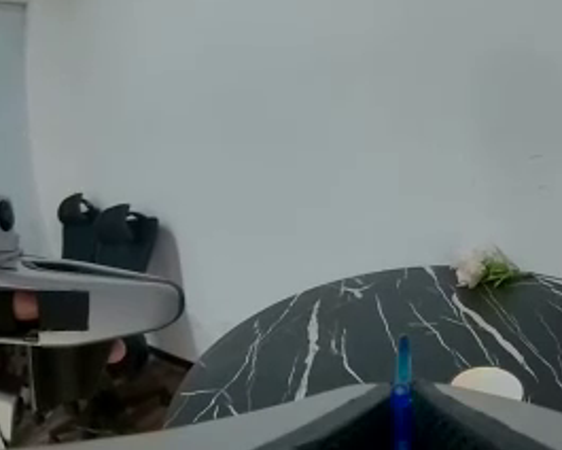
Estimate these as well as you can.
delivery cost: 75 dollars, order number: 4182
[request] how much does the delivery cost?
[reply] the delivery costs 75 dollars.
[request] Of the two, pixel (238, 119) and the spot located at (484, 381), which one is farther back?
[reply] pixel (238, 119)
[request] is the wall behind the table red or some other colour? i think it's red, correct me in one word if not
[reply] white
[request] How far does the spot located at (484, 381) sit from pixel (465, 92)? I need it in mm.
[reply] 703
[request] how far away is pixel (465, 92) from the camera in this shot
I need it in mm.
[reply] 679
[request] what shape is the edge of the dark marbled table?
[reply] rounded, like a curve
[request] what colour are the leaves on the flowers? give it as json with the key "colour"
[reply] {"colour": "green"}
[request] I'm checking: pixel (338, 145) further than 400 millimetres from the camera? Answer yes or no.
[reply] Yes
